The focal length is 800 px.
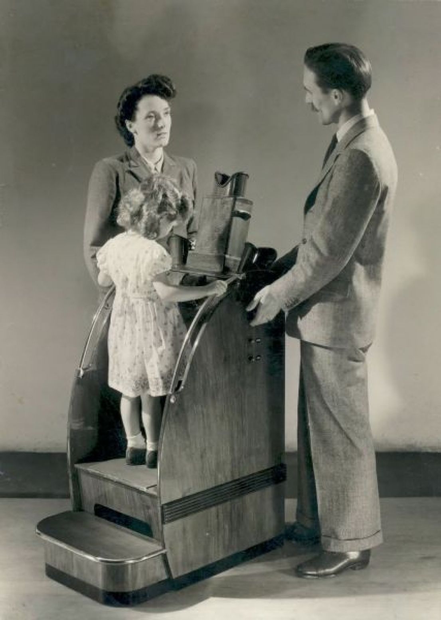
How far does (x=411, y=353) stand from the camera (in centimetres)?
443

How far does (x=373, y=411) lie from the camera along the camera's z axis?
14.7 feet

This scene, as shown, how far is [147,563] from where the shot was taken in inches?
118

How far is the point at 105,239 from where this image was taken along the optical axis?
371cm

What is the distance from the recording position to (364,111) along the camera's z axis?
3170mm

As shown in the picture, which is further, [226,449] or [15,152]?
[15,152]

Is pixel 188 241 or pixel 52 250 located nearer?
pixel 188 241

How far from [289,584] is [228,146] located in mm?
2222

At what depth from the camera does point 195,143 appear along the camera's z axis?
4230mm

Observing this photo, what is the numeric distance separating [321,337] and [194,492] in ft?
2.59

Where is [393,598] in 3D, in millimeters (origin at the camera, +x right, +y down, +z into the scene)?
(677, 1126, 3131)

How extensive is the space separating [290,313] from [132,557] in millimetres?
1165

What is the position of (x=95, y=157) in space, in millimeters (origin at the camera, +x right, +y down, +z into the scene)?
(-660, -811, 4250)

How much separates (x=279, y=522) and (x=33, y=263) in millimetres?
1951

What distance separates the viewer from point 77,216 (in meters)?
4.34

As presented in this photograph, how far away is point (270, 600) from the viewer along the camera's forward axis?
3109mm

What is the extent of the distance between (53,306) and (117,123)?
1.22 meters

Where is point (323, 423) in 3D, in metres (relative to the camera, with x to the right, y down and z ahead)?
(0.42, 0.46, 3.27)

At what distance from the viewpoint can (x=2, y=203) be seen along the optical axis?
435cm

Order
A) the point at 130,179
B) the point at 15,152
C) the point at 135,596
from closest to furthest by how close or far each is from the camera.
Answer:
1. the point at 135,596
2. the point at 130,179
3. the point at 15,152

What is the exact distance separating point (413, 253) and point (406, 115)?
73 centimetres

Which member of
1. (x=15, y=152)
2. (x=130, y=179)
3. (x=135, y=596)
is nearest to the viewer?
(x=135, y=596)

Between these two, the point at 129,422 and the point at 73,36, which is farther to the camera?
the point at 73,36
